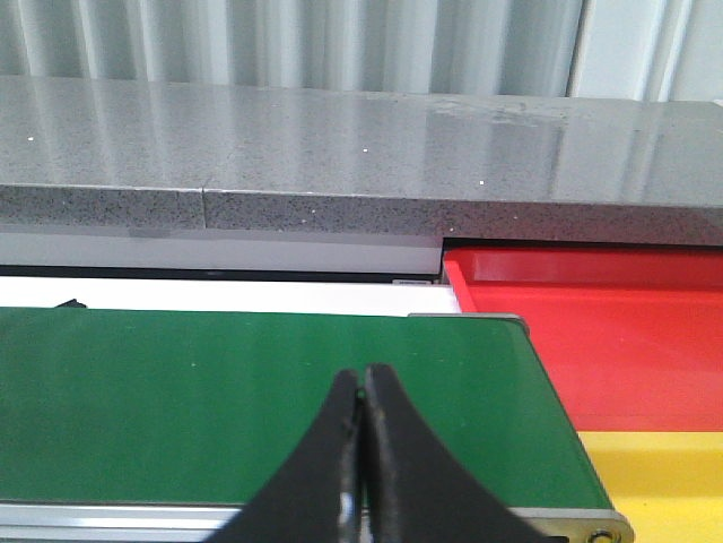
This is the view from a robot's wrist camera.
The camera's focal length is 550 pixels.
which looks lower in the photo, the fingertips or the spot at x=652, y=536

the spot at x=652, y=536

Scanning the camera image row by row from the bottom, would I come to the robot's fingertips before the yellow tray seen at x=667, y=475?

no

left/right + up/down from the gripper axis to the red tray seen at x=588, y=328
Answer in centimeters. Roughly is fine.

right: 19 and down: 15

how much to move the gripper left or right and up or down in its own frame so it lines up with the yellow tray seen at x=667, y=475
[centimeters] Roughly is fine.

right: 17 and down: 15

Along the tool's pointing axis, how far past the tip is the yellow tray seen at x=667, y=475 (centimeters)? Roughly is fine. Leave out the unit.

16

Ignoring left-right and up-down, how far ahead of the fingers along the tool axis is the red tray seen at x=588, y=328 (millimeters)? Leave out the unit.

331

